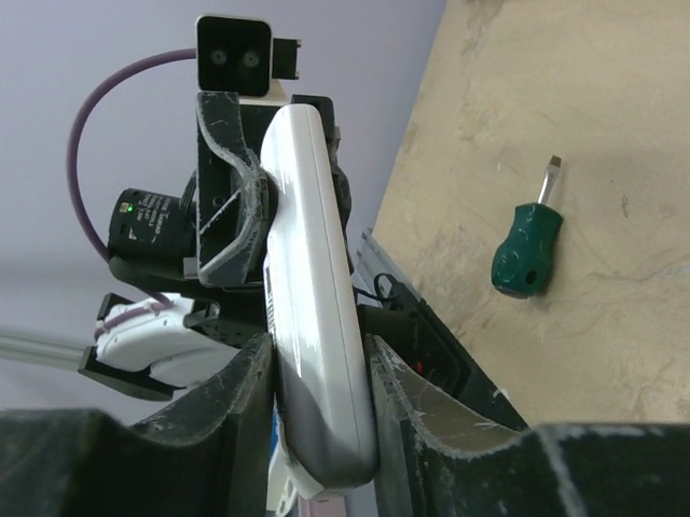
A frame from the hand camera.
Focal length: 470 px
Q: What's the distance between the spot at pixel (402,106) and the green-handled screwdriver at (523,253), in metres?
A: 0.438
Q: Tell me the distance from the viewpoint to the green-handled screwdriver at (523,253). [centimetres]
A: 29.2
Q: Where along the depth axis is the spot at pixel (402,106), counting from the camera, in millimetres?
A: 673
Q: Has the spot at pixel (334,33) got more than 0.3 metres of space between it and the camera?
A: yes
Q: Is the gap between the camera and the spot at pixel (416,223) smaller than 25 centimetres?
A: no
